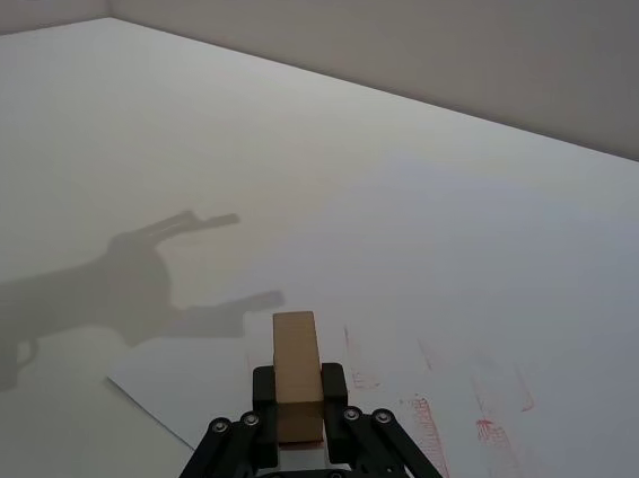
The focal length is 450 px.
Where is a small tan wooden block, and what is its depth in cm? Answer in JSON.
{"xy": [296, 361], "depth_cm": 16.8}
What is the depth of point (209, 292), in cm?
25.3
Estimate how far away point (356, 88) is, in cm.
49.0
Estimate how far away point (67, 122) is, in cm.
41.3
